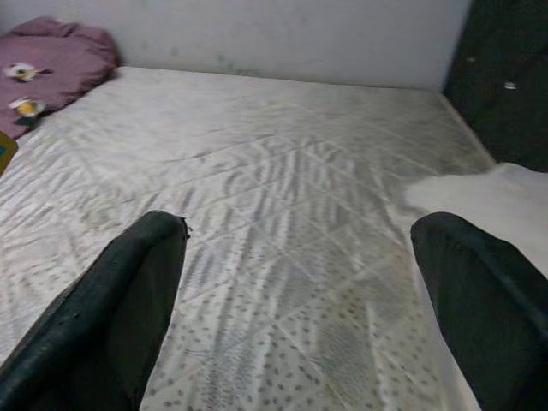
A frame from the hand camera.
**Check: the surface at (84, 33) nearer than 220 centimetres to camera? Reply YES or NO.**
YES.

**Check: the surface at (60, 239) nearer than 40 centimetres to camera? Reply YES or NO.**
NO.

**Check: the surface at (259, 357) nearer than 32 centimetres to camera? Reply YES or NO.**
NO.

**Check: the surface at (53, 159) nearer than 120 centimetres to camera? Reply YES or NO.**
YES.

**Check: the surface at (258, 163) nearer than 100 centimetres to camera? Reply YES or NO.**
YES.

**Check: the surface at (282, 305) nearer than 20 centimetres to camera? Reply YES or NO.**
NO.

